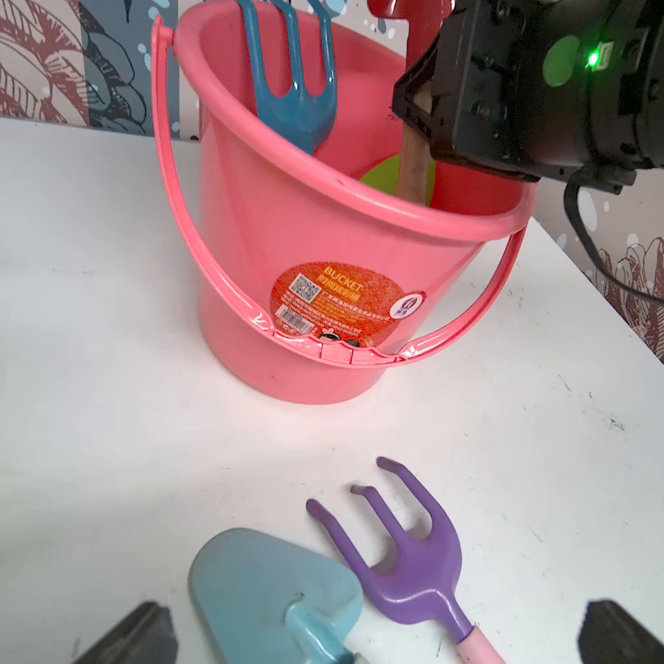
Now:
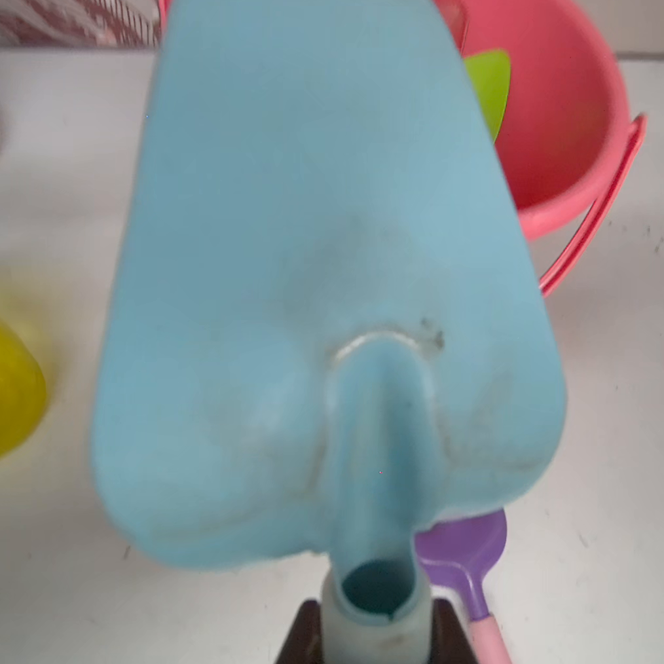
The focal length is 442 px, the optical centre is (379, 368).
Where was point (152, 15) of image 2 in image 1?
[42, 92]
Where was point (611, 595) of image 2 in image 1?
[571, 579]
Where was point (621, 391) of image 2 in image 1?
[528, 410]
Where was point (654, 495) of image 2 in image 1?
[575, 489]
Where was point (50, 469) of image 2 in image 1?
out of view
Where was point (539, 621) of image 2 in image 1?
[526, 616]
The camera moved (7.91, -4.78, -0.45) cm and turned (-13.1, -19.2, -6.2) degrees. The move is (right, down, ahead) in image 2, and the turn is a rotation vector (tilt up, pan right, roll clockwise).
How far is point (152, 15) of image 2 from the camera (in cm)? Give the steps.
Same point in image 1: (42, 92)
Lens distortion: small, but non-square pixels can throw off triangulation
Depth by eye ≈ 43.6 cm
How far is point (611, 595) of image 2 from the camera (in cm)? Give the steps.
Same point in image 1: (571, 579)
Lens distortion: small, but non-square pixels can throw off triangulation
Depth by eye ≈ 29.8 cm
